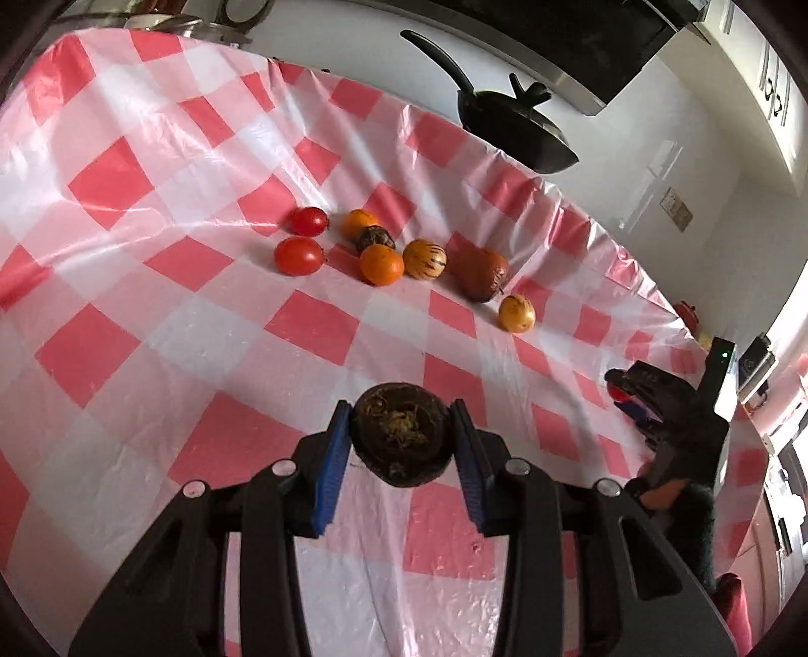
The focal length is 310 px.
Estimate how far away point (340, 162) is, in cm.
33.2
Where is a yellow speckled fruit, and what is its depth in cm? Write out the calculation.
Position in the image: (515, 313)
Endpoints: (509, 333), (524, 296)
Size in the image = √((524 − 509)² + (333 − 296)²) = 40 px
Physical size ≈ 4.6 cm
Distance = focal length × physical size / size in the image = 310 × 4.6 / 40 = 35.6 cm
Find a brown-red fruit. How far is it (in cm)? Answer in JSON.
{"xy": [478, 273], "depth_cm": 34.4}
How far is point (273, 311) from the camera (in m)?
0.202
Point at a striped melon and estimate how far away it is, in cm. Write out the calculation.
Position in the image: (424, 259)
Endpoints: (424, 239), (424, 280)
Size in the image = 280 − 239 = 41 px
Physical size ≈ 4.4 cm
Distance = focal length × physical size / size in the image = 310 × 4.4 / 41 = 33.3 cm
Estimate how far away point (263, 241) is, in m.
0.259
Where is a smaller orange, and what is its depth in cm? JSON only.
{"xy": [359, 222], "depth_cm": 31.9}
